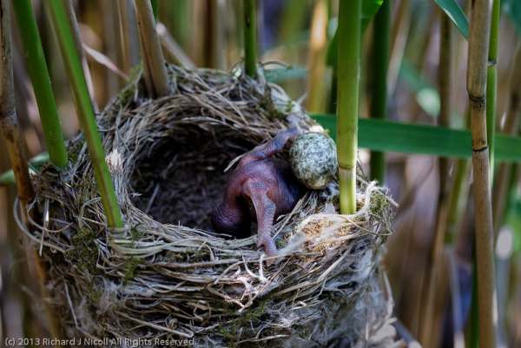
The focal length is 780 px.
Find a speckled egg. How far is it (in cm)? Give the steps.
Location: (313, 160)
Edges: (310, 132), (318, 188)
Size in pixels = sqrt((318 - 310)**2 + (188 - 132)**2) = 57 px
Real size ~ 1.7 cm
Distance = focal length * real size / size in pixels = 780 * 1.7 / 57 = 23.3 cm
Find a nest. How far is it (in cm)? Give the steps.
Location: (182, 238)
Edges: (36, 180), (385, 287)
Size in pixels = sqrt((385 - 36)**2 + (287 - 180)**2) = 365 px
Real size ~ 10.6 cm
Distance = focal length * real size / size in pixels = 780 * 10.6 / 365 = 22.7 cm
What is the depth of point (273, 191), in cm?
24.7
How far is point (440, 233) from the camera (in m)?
0.281
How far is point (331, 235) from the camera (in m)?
0.220
